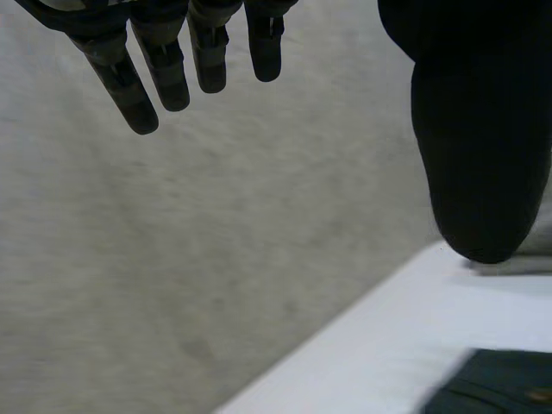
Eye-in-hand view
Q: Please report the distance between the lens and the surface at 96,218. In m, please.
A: 0.527
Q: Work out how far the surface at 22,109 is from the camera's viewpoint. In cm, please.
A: 51.2
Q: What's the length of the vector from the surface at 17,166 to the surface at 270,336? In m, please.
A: 0.489
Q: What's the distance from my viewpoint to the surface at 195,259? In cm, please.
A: 58.4
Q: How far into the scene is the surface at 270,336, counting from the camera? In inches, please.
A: 24.3
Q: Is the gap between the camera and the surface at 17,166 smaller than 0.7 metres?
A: yes
